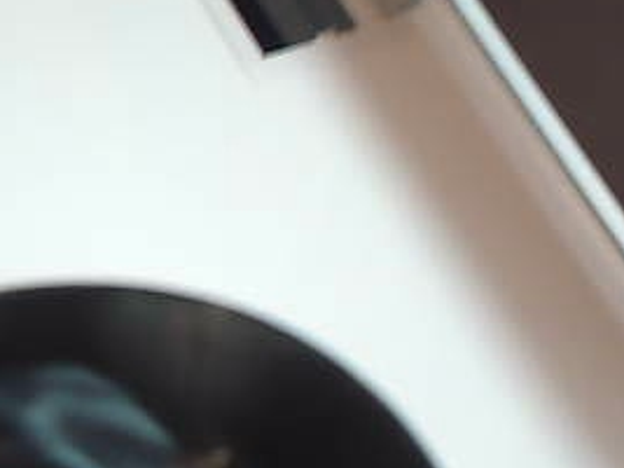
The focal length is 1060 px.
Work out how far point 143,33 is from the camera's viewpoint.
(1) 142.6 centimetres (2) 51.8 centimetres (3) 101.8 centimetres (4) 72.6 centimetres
(2) 51.8 centimetres

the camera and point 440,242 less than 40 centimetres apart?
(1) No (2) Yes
(1) No

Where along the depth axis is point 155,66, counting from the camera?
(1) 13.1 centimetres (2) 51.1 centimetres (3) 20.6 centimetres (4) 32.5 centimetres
(2) 51.1 centimetres

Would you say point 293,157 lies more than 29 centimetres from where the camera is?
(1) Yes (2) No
(1) Yes

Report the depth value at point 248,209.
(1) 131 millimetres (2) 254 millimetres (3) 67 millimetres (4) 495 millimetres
(4) 495 millimetres

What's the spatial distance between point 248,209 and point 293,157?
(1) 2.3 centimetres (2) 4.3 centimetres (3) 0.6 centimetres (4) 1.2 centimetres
(2) 4.3 centimetres

